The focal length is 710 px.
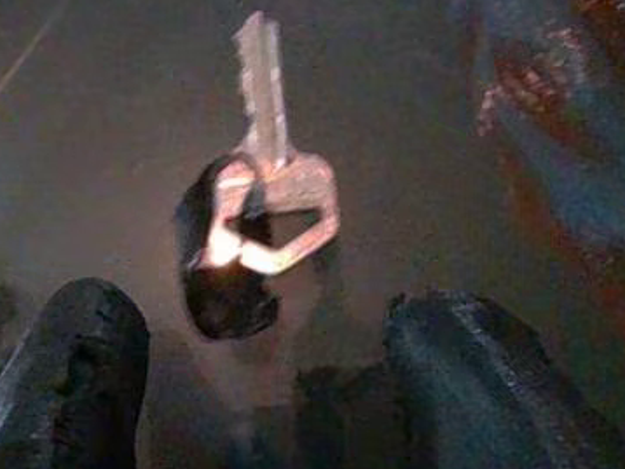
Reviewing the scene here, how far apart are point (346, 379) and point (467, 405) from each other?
4.4cm

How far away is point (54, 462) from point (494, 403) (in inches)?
1.72

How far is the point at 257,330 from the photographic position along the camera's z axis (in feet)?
0.399

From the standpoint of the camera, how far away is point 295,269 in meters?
0.125

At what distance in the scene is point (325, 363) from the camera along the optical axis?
120mm

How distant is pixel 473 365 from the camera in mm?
79

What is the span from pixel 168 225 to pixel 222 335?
0.074 feet

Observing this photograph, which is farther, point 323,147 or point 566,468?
point 323,147

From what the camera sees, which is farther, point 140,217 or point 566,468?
point 140,217

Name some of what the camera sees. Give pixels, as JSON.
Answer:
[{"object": "silver key", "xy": [267, 131]}, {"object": "small black fob", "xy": [224, 271]}]

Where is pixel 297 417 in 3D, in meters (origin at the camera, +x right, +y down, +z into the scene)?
(-0.003, 0.031, 0.117)

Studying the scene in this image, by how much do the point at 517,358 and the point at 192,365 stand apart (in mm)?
60

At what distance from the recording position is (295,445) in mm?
116

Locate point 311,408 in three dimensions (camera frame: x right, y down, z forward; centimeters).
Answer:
(0.0, 2.9, 11.8)

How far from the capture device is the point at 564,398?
0.072m

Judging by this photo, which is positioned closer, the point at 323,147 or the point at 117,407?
the point at 117,407

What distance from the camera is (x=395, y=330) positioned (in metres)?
0.090

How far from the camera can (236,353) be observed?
0.397 ft
